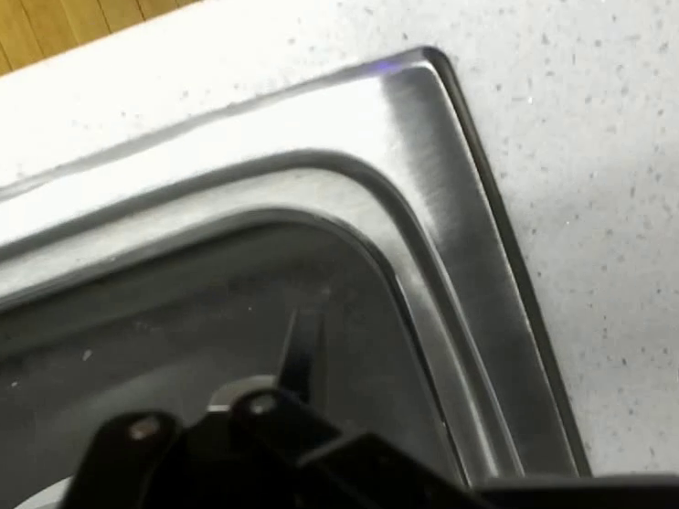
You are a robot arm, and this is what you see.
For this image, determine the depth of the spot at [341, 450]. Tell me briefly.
Close to 9.6 cm.

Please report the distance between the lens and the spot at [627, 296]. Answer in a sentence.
The camera is 25.9 cm from the spot at [627, 296].

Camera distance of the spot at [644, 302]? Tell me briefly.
Around 25.8 cm.

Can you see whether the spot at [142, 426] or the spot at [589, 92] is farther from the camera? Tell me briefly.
The spot at [589, 92], by depth.

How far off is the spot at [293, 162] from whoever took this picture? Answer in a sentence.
I'd say 25.7 cm.

